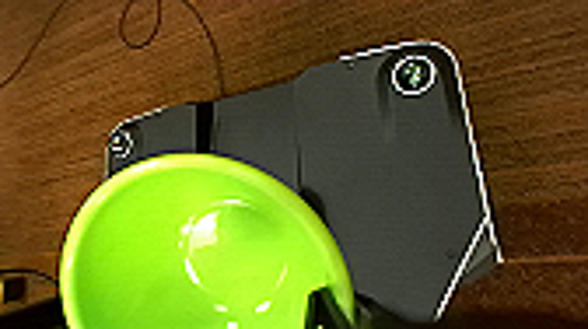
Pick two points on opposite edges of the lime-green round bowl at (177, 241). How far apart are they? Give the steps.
True size ≈ 12.2 cm
Edge pixels: (68, 241), (330, 241)
Size in the image = 330 - 68 = 262 px
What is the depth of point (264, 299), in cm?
16.1
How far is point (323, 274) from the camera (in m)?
0.145
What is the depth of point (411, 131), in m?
0.413
